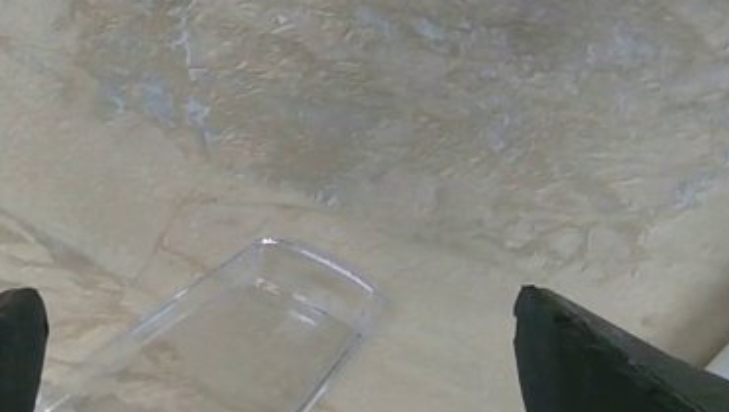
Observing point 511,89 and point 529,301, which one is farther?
point 511,89

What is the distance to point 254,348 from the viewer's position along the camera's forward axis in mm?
254

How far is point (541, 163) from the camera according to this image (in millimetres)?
192

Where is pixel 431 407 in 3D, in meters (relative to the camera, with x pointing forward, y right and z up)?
(0.267, 0.020, -0.062)

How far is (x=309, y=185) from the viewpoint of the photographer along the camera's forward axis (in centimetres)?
20.4

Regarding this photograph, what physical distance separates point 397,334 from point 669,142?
0.09m

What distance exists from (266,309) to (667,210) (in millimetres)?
107

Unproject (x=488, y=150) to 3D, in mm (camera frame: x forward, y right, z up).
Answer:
(191, 27, 12)

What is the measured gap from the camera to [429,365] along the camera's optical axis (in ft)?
0.83

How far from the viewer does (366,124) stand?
7.43 inches

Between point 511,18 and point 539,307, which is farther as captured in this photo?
point 511,18

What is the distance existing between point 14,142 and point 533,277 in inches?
5.26

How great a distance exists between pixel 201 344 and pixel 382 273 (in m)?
0.07

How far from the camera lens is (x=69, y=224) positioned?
0.22m

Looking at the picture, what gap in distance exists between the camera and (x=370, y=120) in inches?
7.40

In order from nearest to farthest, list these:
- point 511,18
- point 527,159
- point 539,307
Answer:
point 539,307
point 511,18
point 527,159

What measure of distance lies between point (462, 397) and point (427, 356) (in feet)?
0.07

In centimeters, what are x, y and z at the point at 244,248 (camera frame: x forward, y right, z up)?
(22.3, -3.2, -1.1)

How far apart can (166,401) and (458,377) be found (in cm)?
9.9

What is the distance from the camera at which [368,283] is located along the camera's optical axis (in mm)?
228

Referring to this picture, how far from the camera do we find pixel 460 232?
0.21 meters

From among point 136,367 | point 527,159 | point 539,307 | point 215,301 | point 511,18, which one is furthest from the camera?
point 136,367

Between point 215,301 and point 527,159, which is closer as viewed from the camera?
point 527,159
